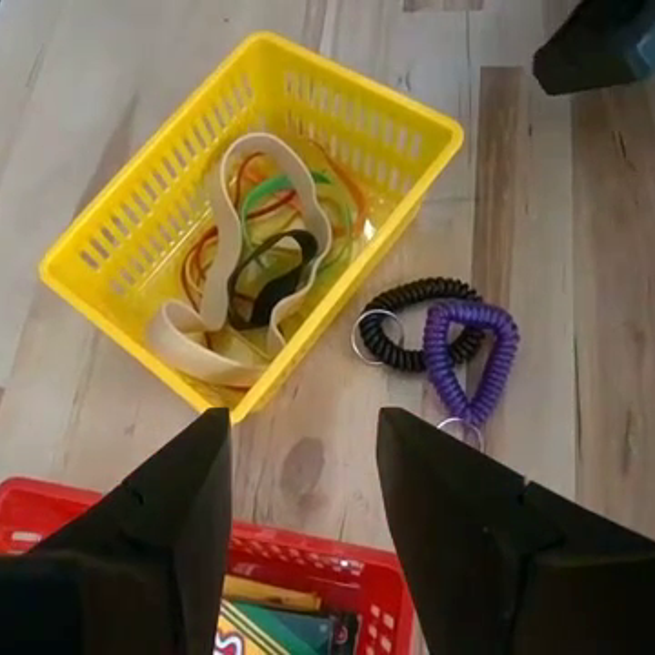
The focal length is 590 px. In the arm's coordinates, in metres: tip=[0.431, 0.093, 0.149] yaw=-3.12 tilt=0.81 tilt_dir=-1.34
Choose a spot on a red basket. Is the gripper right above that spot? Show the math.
Red basket: pixel (350, 574)
Going straight down, the gripper lands at: (364, 520)
Error right in the image ≈ -0.004 m
Error up in the image ≈ -0.022 m
Image right, in the arm's axes = (cos(yaw), sin(yaw)) = (cos(-3.12), sin(-3.12)) = (-1.000, -0.022)
Image up, in the arm's axes = (-sin(yaw), cos(yaw)) = (0.022, -1.000)
Move = error right × image right + error up × image up = -0.004 × (-1.000, -0.022) + (-0.022) × (0.022, -1.000) = (0.004, 0.022) m
New position = tip + move = (0.431, 0.093) + (0.004, 0.022) = (0.435, 0.115) m
Distance to move = √(0.004² + 0.022²) = 0.022 m
Lined up (within 0.02 m)? 0.022 ≥ 0.02, so no
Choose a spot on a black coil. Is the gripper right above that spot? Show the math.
Black coil: pixel (426, 290)
Going straight down, the gripper lands at: (364, 520)
Error right in the image ≈ 0.035 m
Error up in the image ≈ 0.097 m
Image right, in the arm's axes = (cos(yaw), sin(yaw)) = (cos(-3.12), sin(-3.12)) = (-1.000, -0.022)
Image up, in the arm's axes = (-sin(yaw), cos(yaw)) = (0.022, -1.000)
Move = error right × image right + error up × image up = 0.035 × (-1.000, -0.022) + 0.097 × (0.022, -1.000) = (-0.033, -0.098) m
New position = tip + move = (0.431, 0.093) + (-0.033, -0.098) = (0.398, -0.005) m
Distance to move = √((-0.033)² + (-0.098)²) = 0.103 m
Lined up (within 0.02 m)? 0.103 ≥ 0.02, so no
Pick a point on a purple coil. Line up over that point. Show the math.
Purple coil: pixel (463, 312)
Going straight down, the gripper lands at: (364, 520)
Error right in the image ≈ 0.048 m
Error up in the image ≈ 0.080 m
Image right, in the arm's axes = (cos(yaw), sin(yaw)) = (cos(-3.12), sin(-3.12)) = (-1.000, -0.022)
Image up, in the arm's axes = (-sin(yaw), cos(yaw)) = (0.022, -1.000)
Move = error right × image right + error up × image up = 0.048 × (-1.000, -0.022) + 0.080 × (0.022, -1.000) = (-0.046, -0.081) m
New position = tip + move = (0.431, 0.093) + (-0.046, -0.081) = (0.385, 0.012) m
Distance to move = √((-0.046)² + (-0.081)²) = 0.093 m
Lined up already (within 0.02 m)? 0.093 ≥ 0.02, so no
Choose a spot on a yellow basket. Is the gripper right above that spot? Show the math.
Yellow basket: pixel (277, 90)
Going straight down, the gripper lands at: (364, 520)
Error right in the image ≈ -0.024 m
Error up in the image ≈ 0.193 m
Image right, in the arm's axes = (cos(yaw), sin(yaw)) = (cos(-3.12), sin(-3.12)) = (-1.000, -0.022)
Image up, in the arm's axes = (-sin(yaw), cos(yaw)) = (0.022, -1.000)
Move = error right × image right + error up × image up = -0.024 × (-1.000, -0.022) + 0.193 × (0.022, -1.000) = (0.028, -0.192) m
New position = tip + move = (0.431, 0.093) + (0.028, -0.192) = (0.459, -0.099) m
Distance to move = √(0.028² + (-0.192)²) = 0.194 m
Lined up (within 0.02 m)? 0.194 ≥ 0.02, so no
